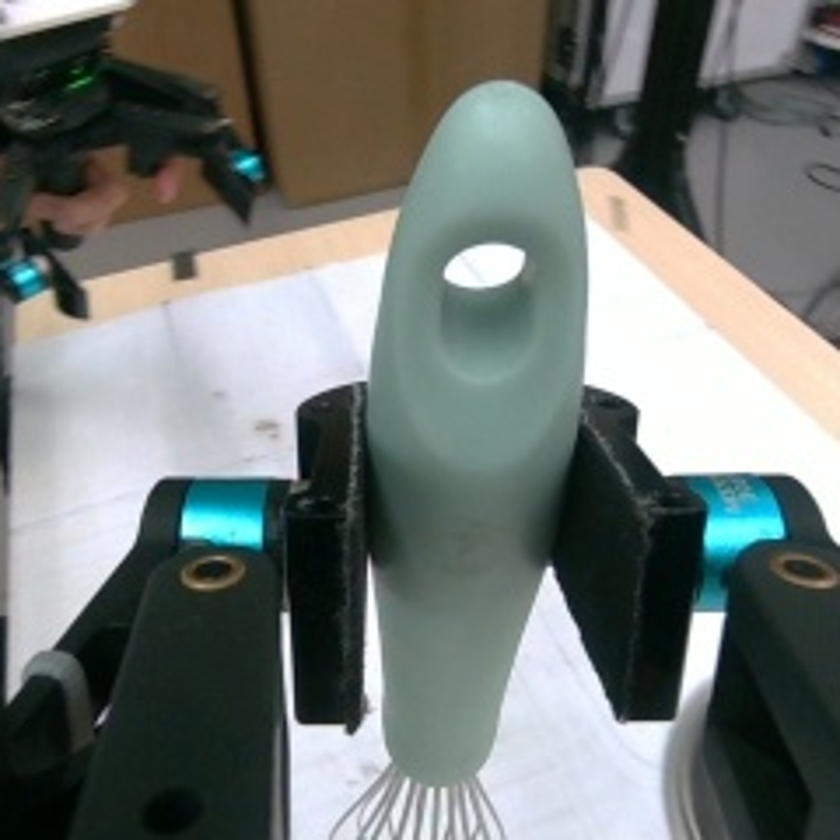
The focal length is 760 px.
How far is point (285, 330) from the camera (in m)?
0.599
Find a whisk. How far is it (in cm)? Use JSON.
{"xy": [477, 344], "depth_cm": 8.3}
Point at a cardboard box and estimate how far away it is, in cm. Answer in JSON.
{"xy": [197, 47], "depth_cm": 183.6}
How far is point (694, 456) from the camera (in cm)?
47.8
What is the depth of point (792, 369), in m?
0.536
